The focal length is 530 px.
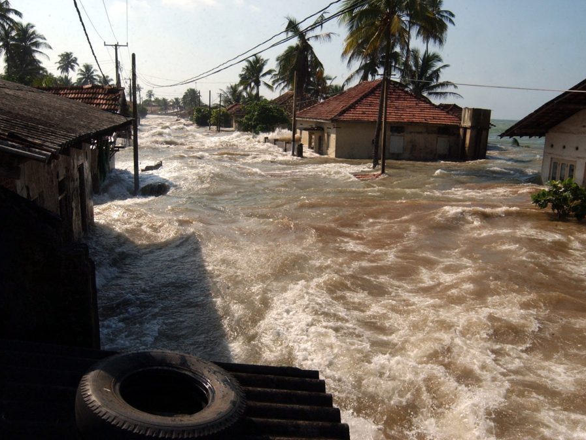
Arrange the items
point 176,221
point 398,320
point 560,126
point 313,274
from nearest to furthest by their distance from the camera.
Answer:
point 398,320, point 313,274, point 176,221, point 560,126

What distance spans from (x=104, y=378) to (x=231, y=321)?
557 cm

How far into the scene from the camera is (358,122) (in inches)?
1327

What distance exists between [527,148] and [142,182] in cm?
5128

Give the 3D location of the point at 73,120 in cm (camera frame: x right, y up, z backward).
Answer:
(-432, 196, -1060)

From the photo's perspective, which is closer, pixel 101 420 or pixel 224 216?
pixel 101 420

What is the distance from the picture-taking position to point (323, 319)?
29.6 ft

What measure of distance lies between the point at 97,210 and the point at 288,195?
23.5 feet

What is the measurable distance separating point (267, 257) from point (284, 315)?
3.34 metres

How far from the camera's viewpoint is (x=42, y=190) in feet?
30.0

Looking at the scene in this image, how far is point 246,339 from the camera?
334 inches

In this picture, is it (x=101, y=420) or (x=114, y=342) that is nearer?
(x=101, y=420)

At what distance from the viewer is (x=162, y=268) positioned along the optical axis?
38.9ft

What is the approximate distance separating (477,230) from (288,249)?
5712 mm

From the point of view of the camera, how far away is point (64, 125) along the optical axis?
29.6ft

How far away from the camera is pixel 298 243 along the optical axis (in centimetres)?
1374

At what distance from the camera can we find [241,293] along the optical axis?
33.8 ft

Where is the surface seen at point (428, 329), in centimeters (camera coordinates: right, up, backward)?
(219, -178, -857)

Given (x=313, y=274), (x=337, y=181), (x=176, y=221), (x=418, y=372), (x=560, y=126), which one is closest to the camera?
(x=418, y=372)

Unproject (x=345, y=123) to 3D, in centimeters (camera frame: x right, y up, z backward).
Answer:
(338, 619, -3401)

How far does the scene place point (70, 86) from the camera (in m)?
23.8

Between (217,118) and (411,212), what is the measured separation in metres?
54.5
